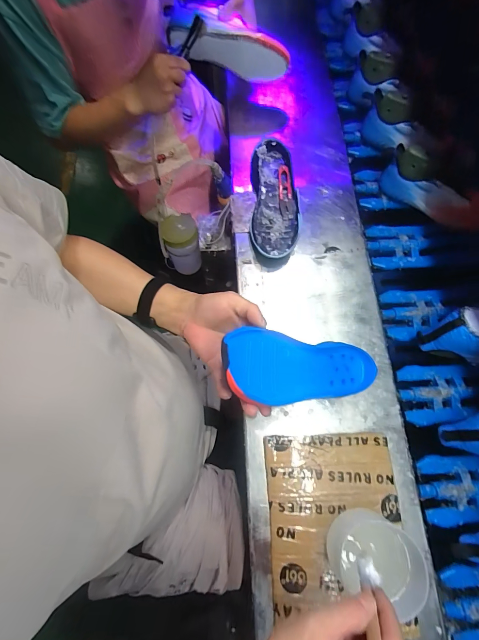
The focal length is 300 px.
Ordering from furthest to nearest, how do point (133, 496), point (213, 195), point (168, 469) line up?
point (213, 195) > point (168, 469) > point (133, 496)

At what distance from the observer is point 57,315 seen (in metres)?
0.26

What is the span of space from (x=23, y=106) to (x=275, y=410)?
75.9cm

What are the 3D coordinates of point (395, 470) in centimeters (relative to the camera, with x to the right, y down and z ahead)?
(22.4, 21.5, 43.1)

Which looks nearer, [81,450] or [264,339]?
[81,450]

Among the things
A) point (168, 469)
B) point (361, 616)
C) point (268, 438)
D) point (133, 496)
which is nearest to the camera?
point (361, 616)

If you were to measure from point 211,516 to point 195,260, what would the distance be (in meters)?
0.51

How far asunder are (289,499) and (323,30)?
113.6cm

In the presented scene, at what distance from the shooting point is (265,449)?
1.435 feet

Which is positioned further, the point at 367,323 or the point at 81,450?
the point at 367,323

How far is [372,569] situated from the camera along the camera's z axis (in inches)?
12.46

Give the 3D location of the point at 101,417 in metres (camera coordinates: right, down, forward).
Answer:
(-0.133, 0.094, 0.292)

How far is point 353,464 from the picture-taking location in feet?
1.40

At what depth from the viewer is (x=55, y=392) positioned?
10.24 inches

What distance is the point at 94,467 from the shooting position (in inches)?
11.01

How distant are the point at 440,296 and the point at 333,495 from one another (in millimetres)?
410

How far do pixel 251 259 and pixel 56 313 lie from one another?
36.0cm

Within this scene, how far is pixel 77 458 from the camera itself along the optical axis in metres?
0.27

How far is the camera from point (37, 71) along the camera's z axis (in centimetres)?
55.5

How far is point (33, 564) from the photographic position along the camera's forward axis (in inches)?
8.72

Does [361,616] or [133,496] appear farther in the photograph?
[133,496]

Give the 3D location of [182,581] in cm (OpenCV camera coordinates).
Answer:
(-9.6, 43.8, 50.6)

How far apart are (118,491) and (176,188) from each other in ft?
2.36
